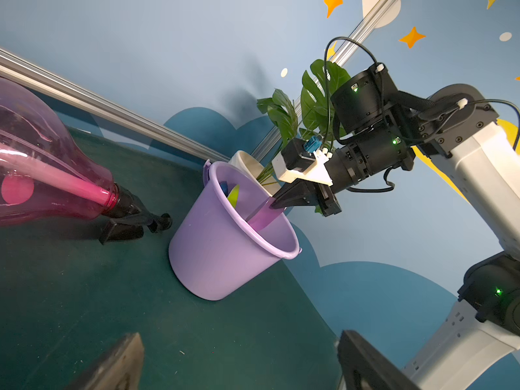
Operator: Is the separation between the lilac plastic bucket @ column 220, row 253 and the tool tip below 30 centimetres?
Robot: Yes.
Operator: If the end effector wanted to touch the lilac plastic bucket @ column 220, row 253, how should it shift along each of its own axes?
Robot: 3.1 centimetres left / 11.6 centimetres down / 20.7 centimetres forward.
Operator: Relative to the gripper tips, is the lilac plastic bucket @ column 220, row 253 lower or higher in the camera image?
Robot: Higher.
